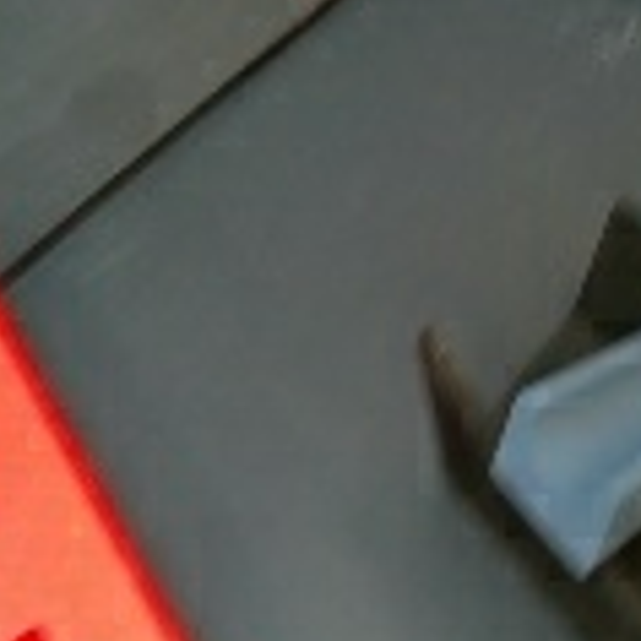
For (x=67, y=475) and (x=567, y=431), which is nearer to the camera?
(x=567, y=431)

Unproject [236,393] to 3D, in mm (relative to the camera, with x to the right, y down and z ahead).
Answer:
(-35, 23, 374)

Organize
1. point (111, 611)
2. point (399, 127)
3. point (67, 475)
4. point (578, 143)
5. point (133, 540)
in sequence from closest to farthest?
point (111, 611) → point (67, 475) → point (133, 540) → point (578, 143) → point (399, 127)

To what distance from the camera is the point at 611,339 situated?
33.2 cm

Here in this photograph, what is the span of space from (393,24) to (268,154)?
9.0 cm

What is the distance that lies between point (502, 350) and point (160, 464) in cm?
14.7

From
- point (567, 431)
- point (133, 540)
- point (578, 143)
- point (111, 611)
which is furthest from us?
point (578, 143)

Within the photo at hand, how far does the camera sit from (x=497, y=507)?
29.0 centimetres

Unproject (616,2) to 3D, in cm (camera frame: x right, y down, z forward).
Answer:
(15.5, -12.6, 42.7)

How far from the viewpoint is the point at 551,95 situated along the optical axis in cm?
40.9

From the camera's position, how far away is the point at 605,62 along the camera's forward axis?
410 millimetres

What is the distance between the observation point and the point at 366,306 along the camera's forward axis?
37.9cm

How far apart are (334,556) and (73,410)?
133mm

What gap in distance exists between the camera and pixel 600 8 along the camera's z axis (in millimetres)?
427

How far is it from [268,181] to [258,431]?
0.106 metres

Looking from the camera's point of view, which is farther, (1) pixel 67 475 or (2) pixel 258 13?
(2) pixel 258 13

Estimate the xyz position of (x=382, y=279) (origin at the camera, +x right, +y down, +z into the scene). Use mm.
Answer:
(29, -14, 383)

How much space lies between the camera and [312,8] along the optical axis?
0.466 m

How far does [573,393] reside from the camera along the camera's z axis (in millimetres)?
258

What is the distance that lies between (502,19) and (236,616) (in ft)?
0.866

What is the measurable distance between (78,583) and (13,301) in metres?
0.165

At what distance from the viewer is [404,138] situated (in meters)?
0.418

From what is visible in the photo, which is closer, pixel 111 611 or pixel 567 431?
pixel 567 431
